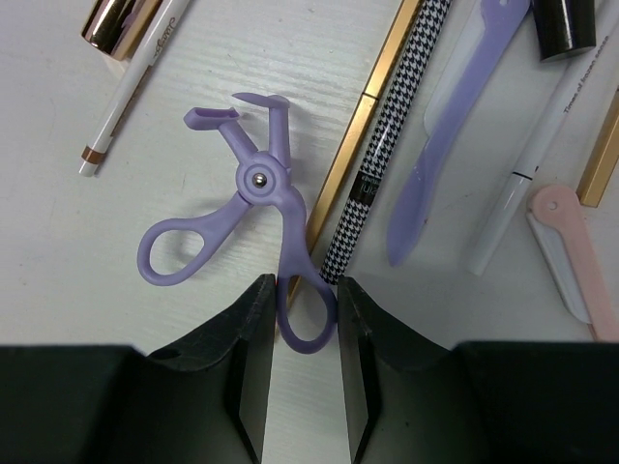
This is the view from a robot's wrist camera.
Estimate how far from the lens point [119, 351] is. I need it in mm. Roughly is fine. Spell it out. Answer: Thirty-six millimetres.
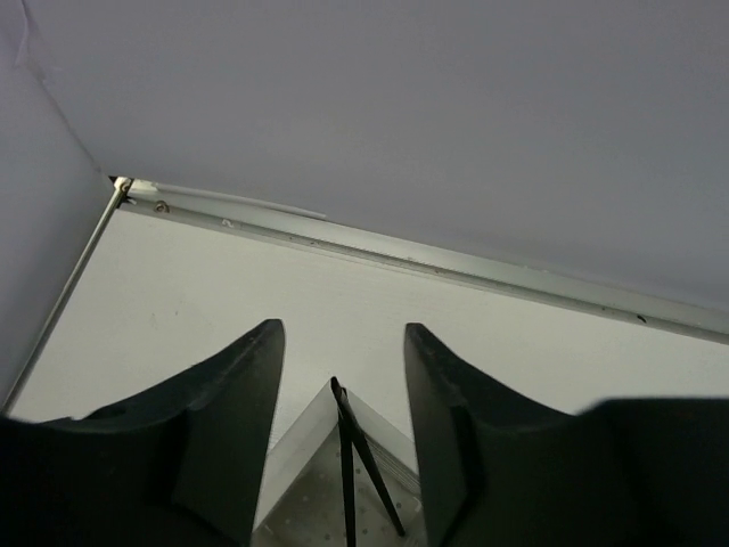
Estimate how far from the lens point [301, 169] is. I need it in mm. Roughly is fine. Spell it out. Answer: Three hundred sixty-three millimetres.
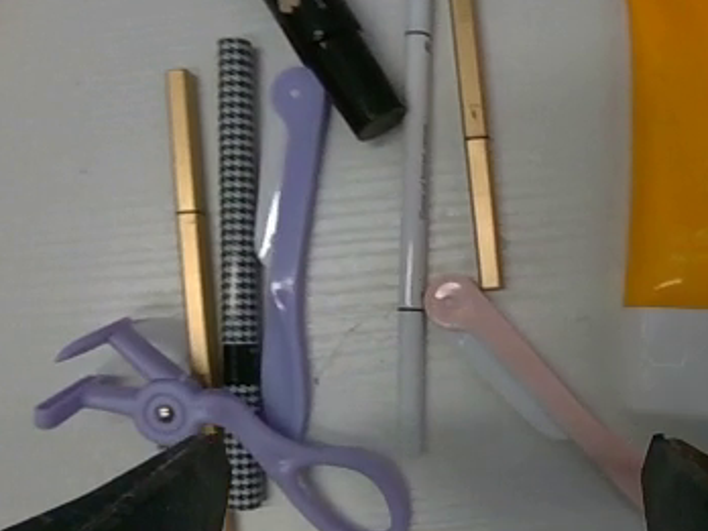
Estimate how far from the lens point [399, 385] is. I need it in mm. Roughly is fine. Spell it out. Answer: Two hundred fifteen millimetres.
